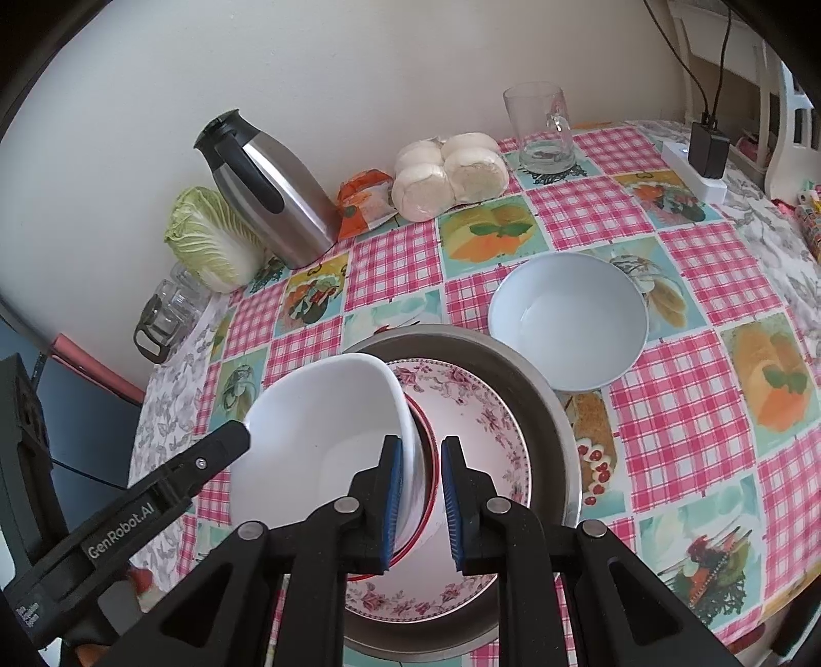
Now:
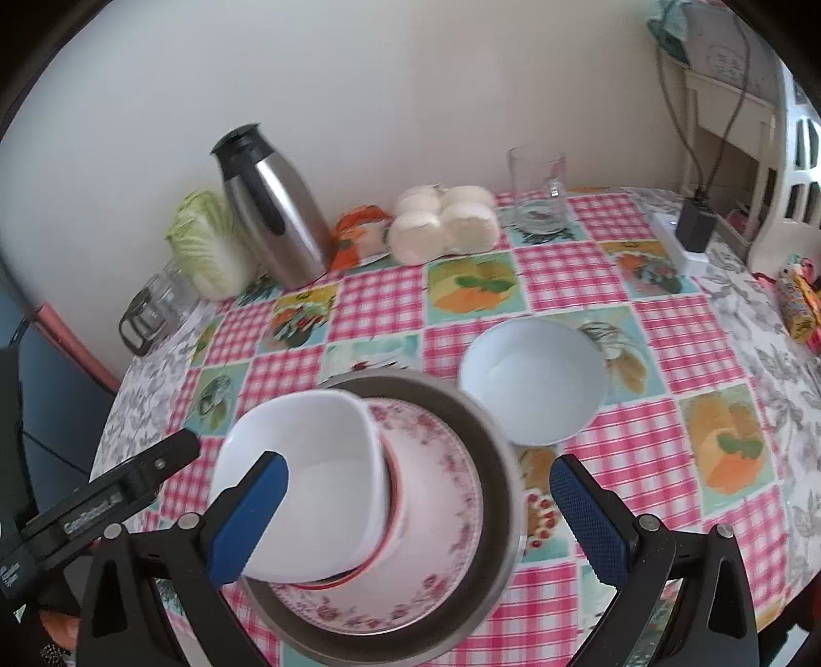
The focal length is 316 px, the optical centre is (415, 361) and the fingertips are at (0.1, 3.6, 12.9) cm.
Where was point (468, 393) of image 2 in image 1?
[500, 341]
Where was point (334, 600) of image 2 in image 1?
[379, 585]
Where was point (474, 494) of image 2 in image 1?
[521, 452]
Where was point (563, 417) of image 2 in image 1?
[607, 357]
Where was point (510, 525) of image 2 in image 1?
[565, 478]
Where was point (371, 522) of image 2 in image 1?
[410, 495]
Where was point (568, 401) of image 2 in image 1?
[611, 339]
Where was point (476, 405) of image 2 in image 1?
[511, 352]
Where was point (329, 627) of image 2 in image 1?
[376, 616]
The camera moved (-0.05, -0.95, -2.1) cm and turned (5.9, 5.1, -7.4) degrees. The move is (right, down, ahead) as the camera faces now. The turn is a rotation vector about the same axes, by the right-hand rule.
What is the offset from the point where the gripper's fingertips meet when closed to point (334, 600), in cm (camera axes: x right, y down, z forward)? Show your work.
In image 1: (379, 585)
Lens distortion: too large to triangulate
Depth by eye ≈ 17.2 cm
Right of the camera ≈ -5.8 cm
Down from the camera ≈ 16.9 cm
Offset = (right, down, depth) - fingertips = (-5.8, 16.9, 17.2) - (0.1, 3.6, 12.9) = (-5.9, 13.3, 4.3) cm
Between the fingers? no
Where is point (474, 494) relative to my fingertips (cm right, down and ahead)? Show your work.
In image 1: (521, 452)
Lens distortion: small
Without the rotation = (521, 452) rotated by (-5.9, -5.1, 7.4) degrees = (479, 497)
Parallax in x = 479 - 474 = 5 px, too small to triangulate
Depth by eye ≈ 18.4 cm
Right of the camera ≈ 3.7 cm
Down from the camera ≈ 8.4 cm
Offset = (right, down, depth) - fingertips = (3.7, 8.4, 18.4) - (0.1, 3.6, 12.9) = (3.6, 4.8, 5.5) cm
Between the fingers? no
